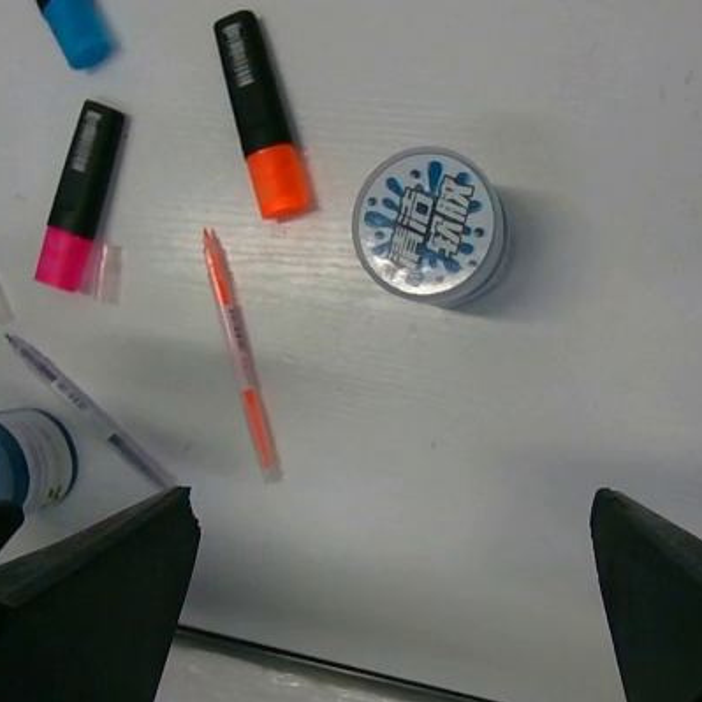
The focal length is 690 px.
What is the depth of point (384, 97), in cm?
35.2
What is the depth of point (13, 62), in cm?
39.2
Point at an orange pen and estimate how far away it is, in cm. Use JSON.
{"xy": [217, 271], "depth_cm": 37.8}
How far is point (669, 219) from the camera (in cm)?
33.1
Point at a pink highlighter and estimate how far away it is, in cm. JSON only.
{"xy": [92, 157], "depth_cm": 37.6}
